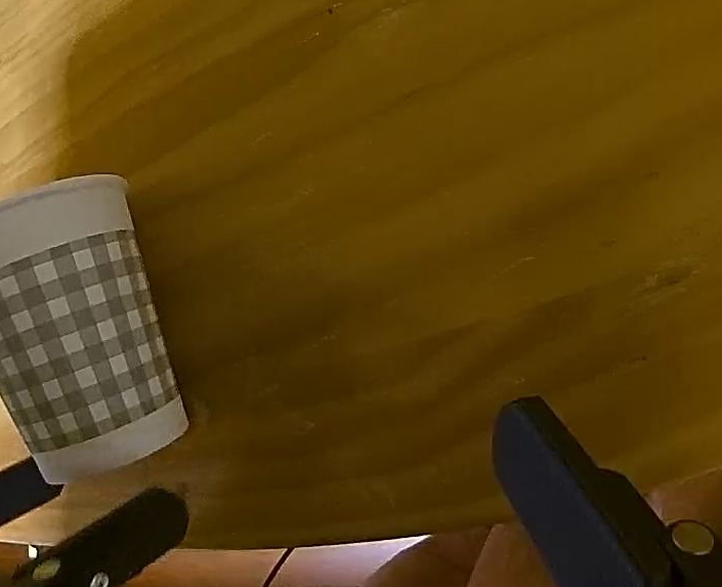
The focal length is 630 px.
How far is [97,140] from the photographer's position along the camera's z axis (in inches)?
8.50

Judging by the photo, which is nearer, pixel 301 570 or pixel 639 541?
pixel 639 541

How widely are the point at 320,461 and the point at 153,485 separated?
0.230ft

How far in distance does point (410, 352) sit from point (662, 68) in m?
0.108

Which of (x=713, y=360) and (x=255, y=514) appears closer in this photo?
(x=713, y=360)

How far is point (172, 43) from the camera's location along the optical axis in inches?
7.93

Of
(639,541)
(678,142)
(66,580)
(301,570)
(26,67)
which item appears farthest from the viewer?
(301,570)

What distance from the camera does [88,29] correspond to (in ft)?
0.701

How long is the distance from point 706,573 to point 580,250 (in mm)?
107

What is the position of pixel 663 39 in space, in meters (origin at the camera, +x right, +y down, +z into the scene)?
(0.087, -0.066, 0.151)

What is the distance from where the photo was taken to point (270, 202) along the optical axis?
0.194 m

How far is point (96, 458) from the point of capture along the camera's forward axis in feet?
0.536

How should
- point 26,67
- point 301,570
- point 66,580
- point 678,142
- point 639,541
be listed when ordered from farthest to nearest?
1. point 301,570
2. point 26,67
3. point 678,142
4. point 66,580
5. point 639,541

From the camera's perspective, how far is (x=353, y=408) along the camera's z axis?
19.1cm

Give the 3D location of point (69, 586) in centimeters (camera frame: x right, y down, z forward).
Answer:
(-6.4, 7.1, 12.6)

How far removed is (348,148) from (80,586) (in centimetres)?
14.1

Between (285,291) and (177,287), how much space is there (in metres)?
0.041

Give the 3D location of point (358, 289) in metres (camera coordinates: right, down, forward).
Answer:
(-0.001, -0.001, 0.187)

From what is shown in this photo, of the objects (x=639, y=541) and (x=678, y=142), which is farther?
(x=678, y=142)

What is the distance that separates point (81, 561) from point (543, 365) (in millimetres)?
130

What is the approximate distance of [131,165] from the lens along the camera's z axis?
0.694 ft

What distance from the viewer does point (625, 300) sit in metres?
0.162

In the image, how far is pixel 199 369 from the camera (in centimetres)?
20.8
